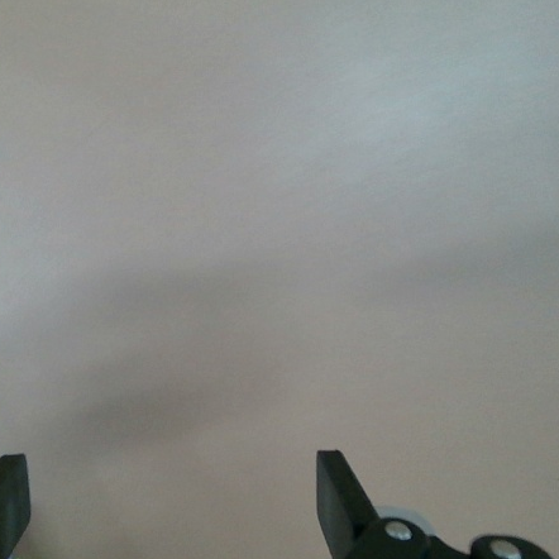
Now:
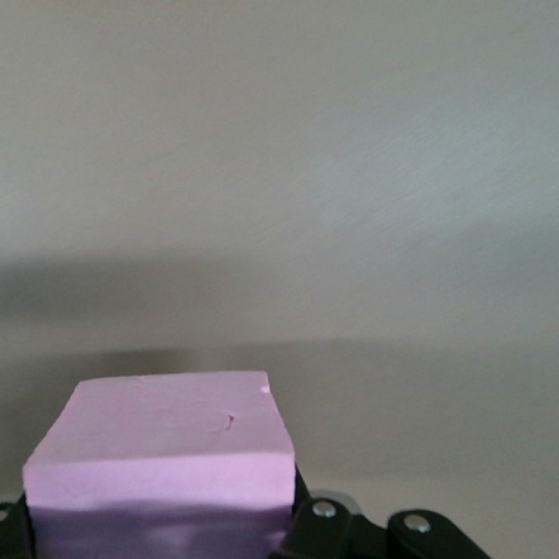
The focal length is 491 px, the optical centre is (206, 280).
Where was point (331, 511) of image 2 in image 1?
on the gripper
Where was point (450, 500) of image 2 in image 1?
[337, 291]
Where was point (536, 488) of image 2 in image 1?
[389, 268]
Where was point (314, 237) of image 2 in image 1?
[200, 150]
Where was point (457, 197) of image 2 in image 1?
[280, 98]
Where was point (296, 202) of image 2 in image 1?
[183, 132]
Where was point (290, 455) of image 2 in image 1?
moved
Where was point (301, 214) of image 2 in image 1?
[188, 138]
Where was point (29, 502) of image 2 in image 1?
on the gripper
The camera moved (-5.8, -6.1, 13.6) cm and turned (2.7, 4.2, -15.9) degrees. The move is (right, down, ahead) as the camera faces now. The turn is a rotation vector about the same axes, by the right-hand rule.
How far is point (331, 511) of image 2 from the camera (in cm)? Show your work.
In image 1: it moves with the camera, so can't triangulate
Depth by eye ≈ 11.1 cm
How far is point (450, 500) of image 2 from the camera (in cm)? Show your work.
In image 1: (337, 291)
Lens distortion: small
Corrected for the turn = (337, 291) rotated by (-2.7, -4.2, 15.9) degrees = (289, 344)
Parallax in x = 289 - 450 = -161 px
Pixels from centre = 289 - 206 = 83 px
Depth = (focal length × move right - pixels from centre × move ahead) / parallax = (491 × (-5.8) - 83 × 13.6) / (-161) = (-2847.8 - 1128.8) / (-161) = -3976.6 / (-161) = 24.7 cm
